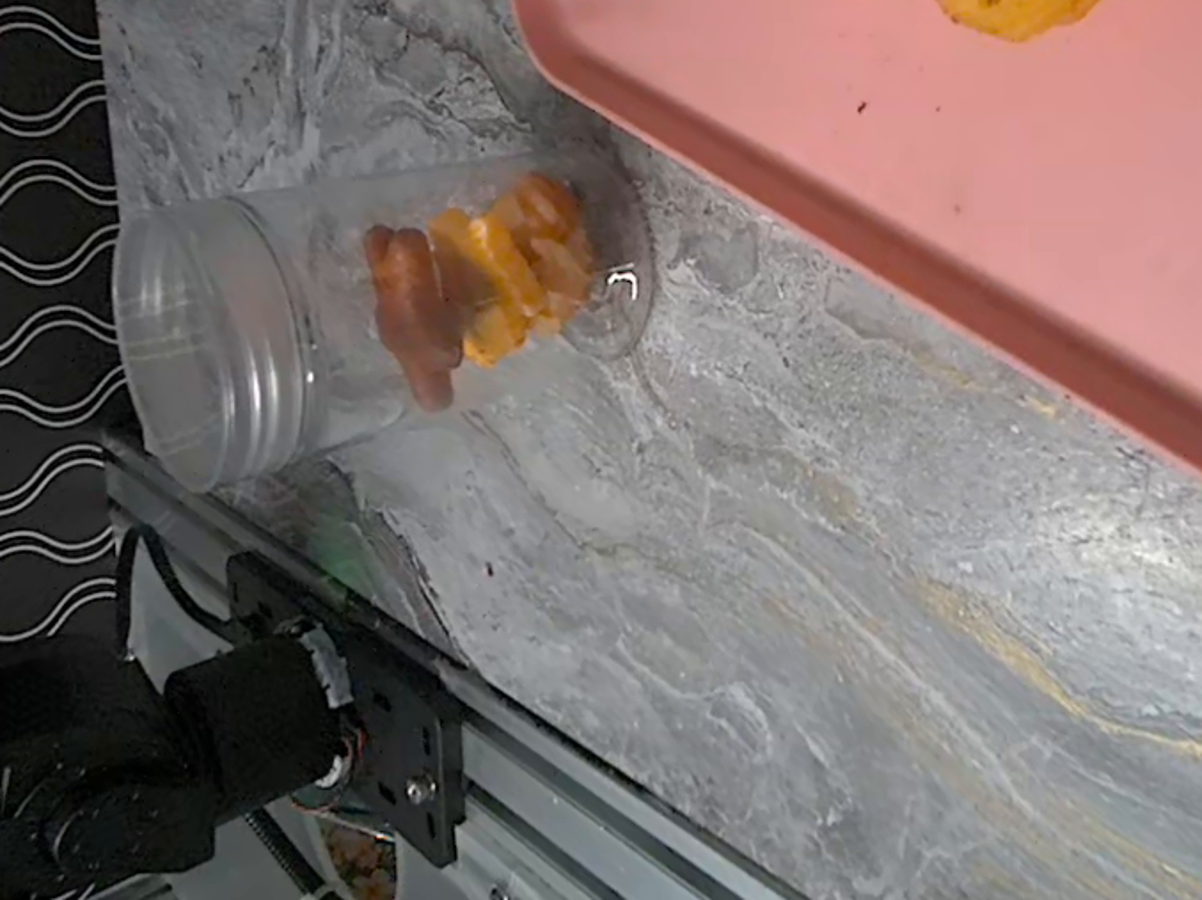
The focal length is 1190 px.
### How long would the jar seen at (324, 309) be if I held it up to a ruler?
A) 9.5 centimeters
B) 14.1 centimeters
B) 14.1 centimeters

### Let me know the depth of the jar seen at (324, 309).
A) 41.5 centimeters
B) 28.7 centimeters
B) 28.7 centimeters

